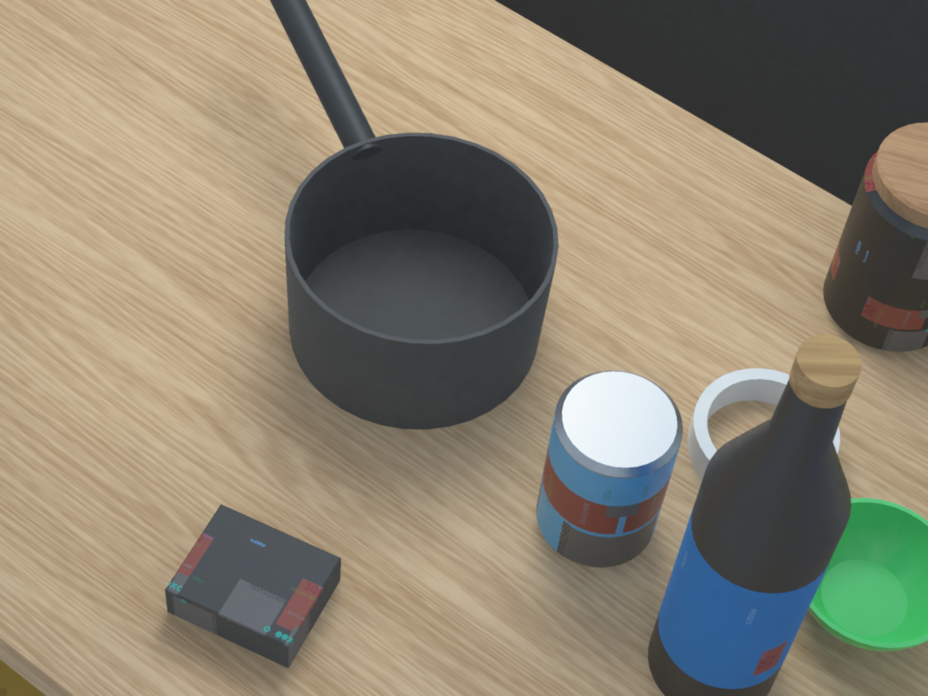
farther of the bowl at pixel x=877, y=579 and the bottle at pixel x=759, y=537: the bowl
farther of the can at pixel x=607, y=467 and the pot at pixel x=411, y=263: the pot
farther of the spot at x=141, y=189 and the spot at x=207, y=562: the spot at x=141, y=189
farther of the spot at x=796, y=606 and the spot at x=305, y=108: the spot at x=305, y=108
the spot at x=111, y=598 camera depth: 108.6 centimetres
